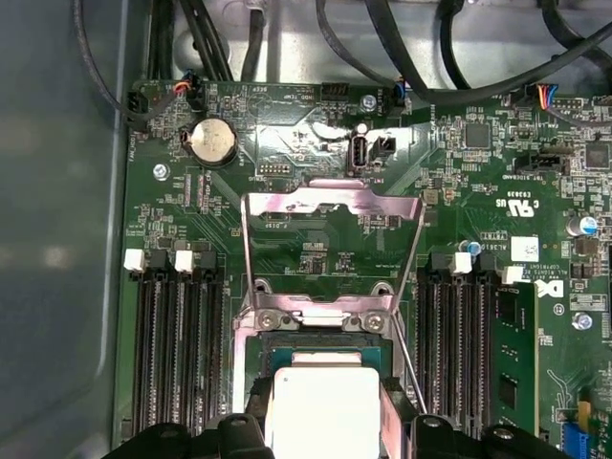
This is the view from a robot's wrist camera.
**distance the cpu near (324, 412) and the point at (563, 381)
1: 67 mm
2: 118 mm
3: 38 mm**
2

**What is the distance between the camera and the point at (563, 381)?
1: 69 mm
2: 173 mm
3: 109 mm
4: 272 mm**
2

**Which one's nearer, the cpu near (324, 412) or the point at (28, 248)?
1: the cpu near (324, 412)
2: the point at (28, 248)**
2

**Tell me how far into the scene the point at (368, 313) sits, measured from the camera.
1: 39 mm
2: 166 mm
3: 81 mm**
2

